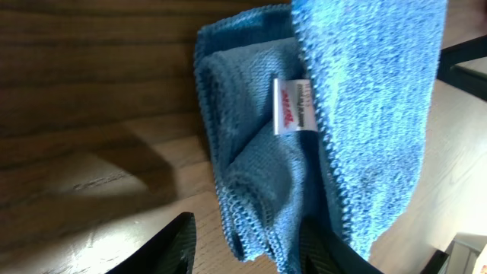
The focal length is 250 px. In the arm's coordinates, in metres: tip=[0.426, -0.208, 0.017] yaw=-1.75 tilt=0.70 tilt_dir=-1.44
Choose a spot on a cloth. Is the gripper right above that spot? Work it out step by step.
Cloth: at (364, 44)
Spot straight below the gripper: (240, 223)
Offset right in the image ≈ 0.064 m
Offset up in the image ≈ 0.069 m
Image right, in the arm's axes = (cos(yaw), sin(yaw)) = (cos(-1.75), sin(-1.75)) = (-0.178, -0.984)
Image up, in the arm's axes = (-sin(yaw), cos(yaw)) = (0.984, -0.178)
Move = offset right × image right + offset up × image up = 0.064 × (-0.178, -0.984) + 0.069 × (0.984, -0.178) = (0.057, -0.075) m
New position = tip + move = (0.426, -0.208) + (0.057, -0.075) = (0.483, -0.283) m
Distance to move = √(0.057² + (-0.075)²) = 0.094 m
Lined up (within 0.02 m)? 0.094 ≥ 0.02, so no
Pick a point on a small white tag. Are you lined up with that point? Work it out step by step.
Small white tag: at (294, 119)
Spot straight below the gripper: (240, 223)
Offset right in the image ≈ 0.023 m
Offset up in the image ≈ 0.039 m
Image right, in the arm's axes = (cos(yaw), sin(yaw)) = (cos(-1.75), sin(-1.75)) = (-0.178, -0.984)
Image up, in the arm's axes = (-sin(yaw), cos(yaw)) = (0.984, -0.178)
Move = offset right × image right + offset up × image up = 0.023 × (-0.178, -0.984) + 0.039 × (0.984, -0.178) = (0.034, -0.030) m
New position = tip + move = (0.426, -0.208) + (0.034, -0.030) = (0.460, -0.238) m
Distance to move = √(0.034² + (-0.030)²) = 0.045 m
Lined up (within 0.02 m)? 0.045 ≥ 0.02, so no
